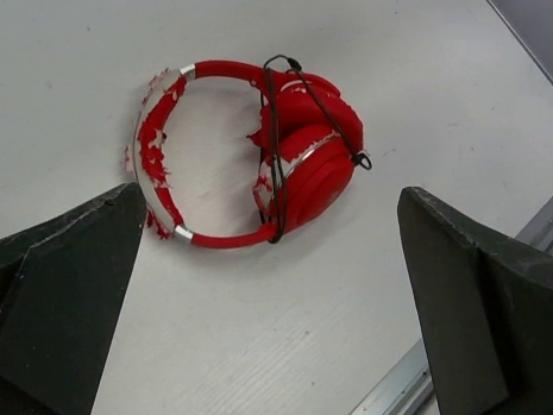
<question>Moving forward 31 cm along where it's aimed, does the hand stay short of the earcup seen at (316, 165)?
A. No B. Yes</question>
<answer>A. No</answer>
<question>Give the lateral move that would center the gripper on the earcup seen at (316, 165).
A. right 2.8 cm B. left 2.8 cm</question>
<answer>A. right 2.8 cm</answer>
